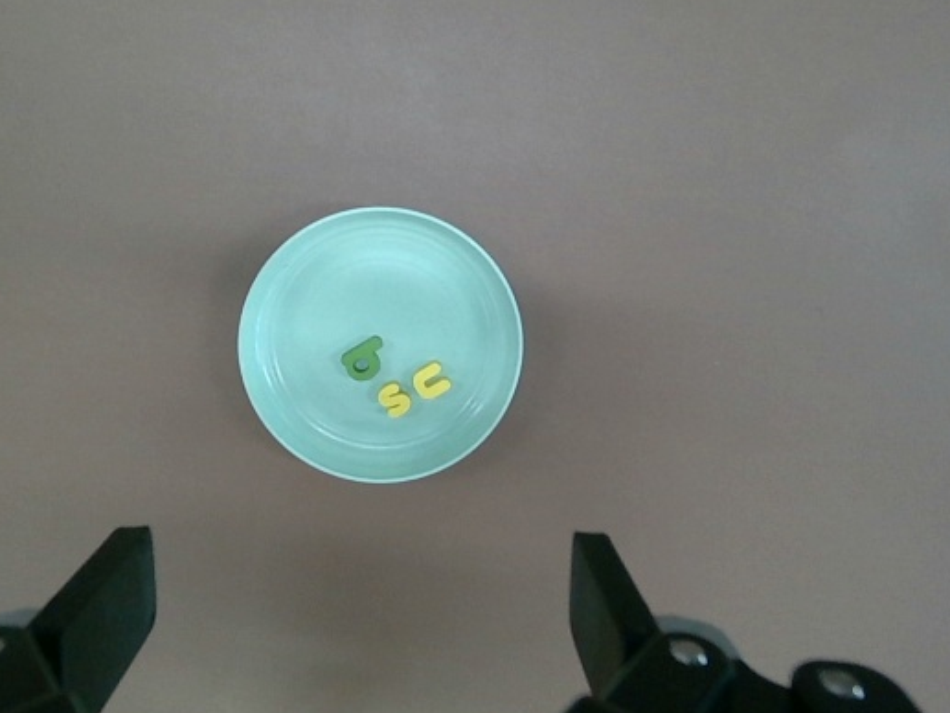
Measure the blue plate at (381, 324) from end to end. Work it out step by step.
Real size: about 19.7 cm
Edges: (239, 345), (522, 345)
Apparent size = 522 - 239 = 283 px
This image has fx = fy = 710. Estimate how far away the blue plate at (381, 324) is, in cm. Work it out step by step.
Depth = focal length * real size / apparent size = 710 * 19.7 / 283 = 49.4 cm
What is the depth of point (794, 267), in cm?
51.8
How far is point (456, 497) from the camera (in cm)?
54.3
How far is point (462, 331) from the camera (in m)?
0.518
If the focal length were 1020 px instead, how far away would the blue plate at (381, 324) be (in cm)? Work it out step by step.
Depth = focal length * real size / apparent size = 1020 * 19.7 / 283 = 71.0 cm
